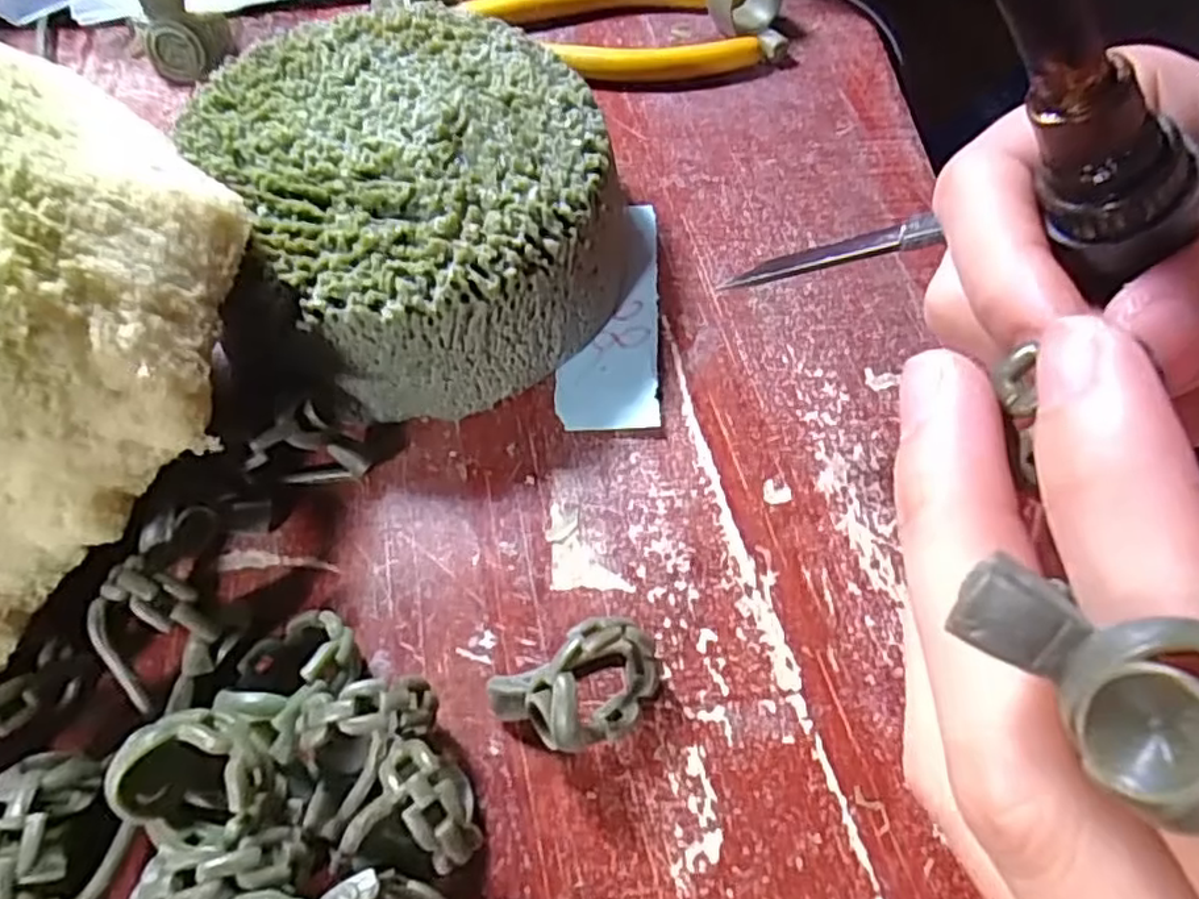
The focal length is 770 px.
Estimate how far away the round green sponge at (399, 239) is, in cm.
19.8
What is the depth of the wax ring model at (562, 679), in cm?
15.2
